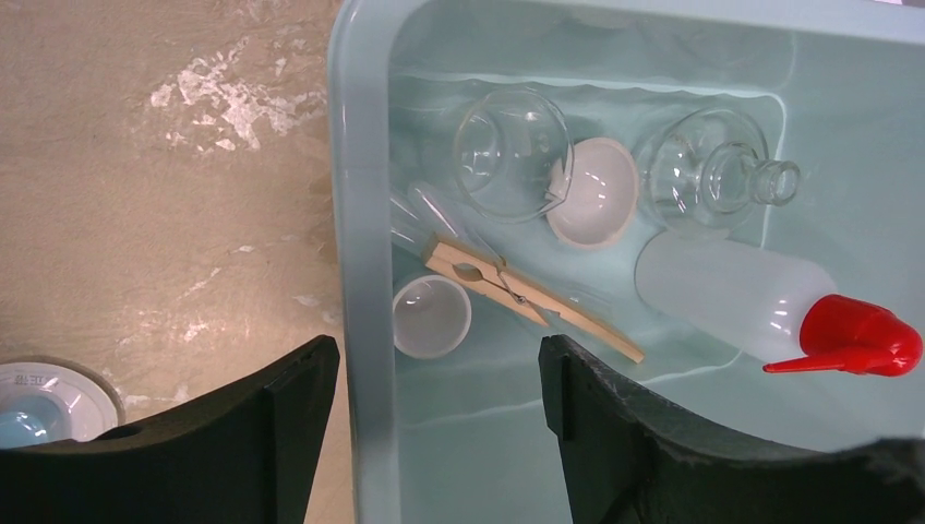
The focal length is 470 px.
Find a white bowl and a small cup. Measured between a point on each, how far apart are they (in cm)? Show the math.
White bowl: at (589, 221), depth: about 28.8 cm
Small cup: at (432, 306), depth: about 26.1 cm
Offset across the image: about 10.7 cm
Depth offset = 28.8 - 26.1 = 2.7 cm
Straight-line distance = sqrt(offset across the image^2 + depth offset^2) = sqrt(10.7^2 + 2.7^2) = 11.0 cm
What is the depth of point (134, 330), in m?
0.236
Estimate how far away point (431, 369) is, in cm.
28.0
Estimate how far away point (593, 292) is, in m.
0.310
